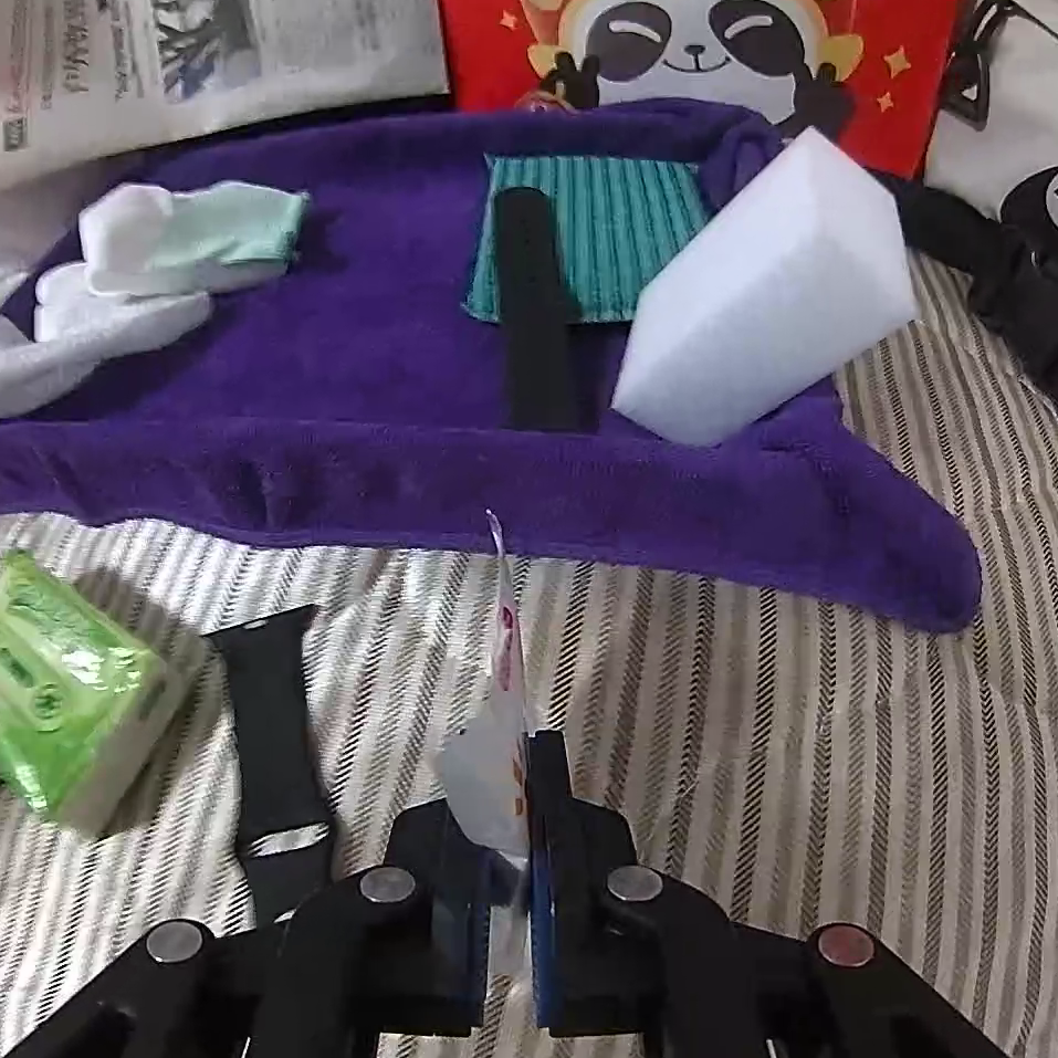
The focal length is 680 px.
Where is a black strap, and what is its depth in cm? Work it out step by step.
Position in the image: (540, 322)
Edges: (498, 313), (569, 307)
Size in pixels = √((569 - 498)² + (313 - 307)²) = 71 px
True size ≈ 2.2 cm
Depth = focal length × true size / size in pixels = 680 × 2.2 / 71 = 21.1 cm
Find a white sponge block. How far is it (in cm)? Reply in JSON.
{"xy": [761, 300], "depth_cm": 13.0}
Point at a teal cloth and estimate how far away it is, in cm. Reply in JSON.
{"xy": [589, 233], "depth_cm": 21.9}
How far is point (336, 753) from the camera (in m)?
0.15
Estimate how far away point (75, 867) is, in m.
0.14
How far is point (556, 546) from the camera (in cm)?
17.1
